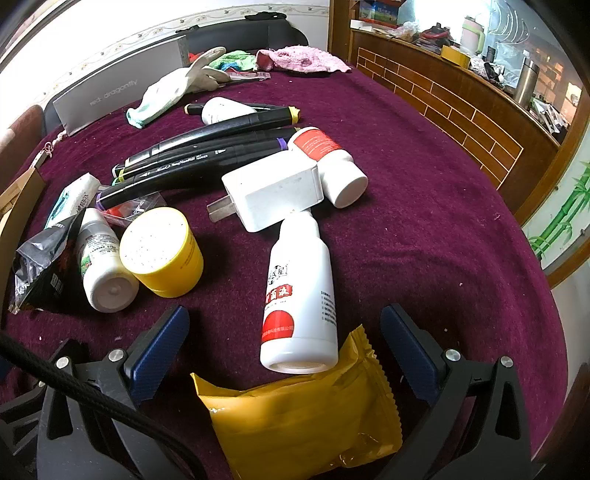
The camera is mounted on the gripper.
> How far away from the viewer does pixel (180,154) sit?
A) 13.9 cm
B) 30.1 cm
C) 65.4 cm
A
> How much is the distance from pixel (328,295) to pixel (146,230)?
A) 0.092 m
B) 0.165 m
A
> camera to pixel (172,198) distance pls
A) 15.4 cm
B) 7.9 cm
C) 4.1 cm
A
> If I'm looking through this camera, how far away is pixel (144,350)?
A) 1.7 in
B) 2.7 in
B
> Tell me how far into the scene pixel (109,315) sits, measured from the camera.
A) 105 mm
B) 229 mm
A
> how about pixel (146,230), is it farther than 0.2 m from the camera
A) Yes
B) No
B
